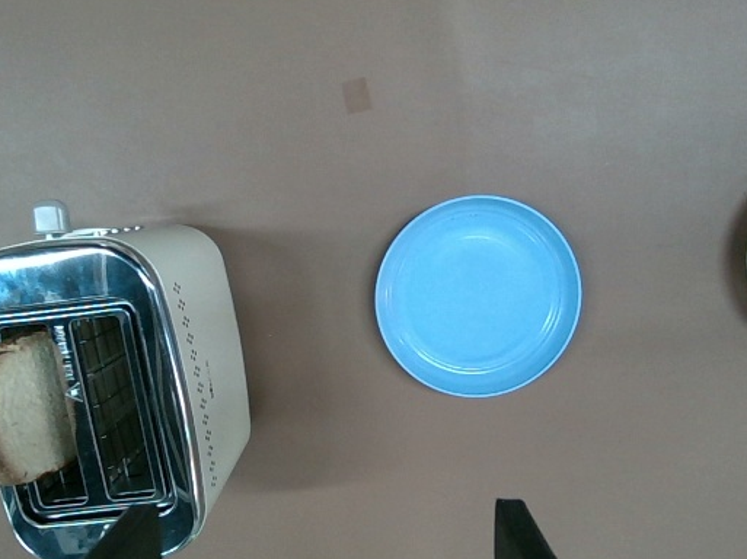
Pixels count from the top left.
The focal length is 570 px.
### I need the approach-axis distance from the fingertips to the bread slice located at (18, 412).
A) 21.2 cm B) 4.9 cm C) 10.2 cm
A) 21.2 cm

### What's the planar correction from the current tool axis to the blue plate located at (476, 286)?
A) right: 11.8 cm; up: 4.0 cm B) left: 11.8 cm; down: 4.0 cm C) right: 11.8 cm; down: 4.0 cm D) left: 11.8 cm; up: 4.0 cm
A) right: 11.8 cm; up: 4.0 cm

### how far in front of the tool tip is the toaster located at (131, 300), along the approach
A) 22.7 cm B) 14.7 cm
A) 22.7 cm

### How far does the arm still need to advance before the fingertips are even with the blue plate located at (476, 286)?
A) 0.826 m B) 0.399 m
B) 0.399 m

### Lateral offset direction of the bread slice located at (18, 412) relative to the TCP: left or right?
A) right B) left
B) left

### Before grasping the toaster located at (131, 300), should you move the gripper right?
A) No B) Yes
A) No

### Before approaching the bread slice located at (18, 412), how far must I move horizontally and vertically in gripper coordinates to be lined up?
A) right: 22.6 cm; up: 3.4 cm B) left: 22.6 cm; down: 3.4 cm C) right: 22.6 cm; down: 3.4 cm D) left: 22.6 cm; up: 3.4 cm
B) left: 22.6 cm; down: 3.4 cm

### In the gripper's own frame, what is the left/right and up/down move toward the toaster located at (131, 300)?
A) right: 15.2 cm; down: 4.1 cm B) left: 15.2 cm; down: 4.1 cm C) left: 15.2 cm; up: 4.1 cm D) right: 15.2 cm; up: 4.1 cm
C) left: 15.2 cm; up: 4.1 cm

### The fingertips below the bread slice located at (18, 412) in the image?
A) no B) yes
B) yes

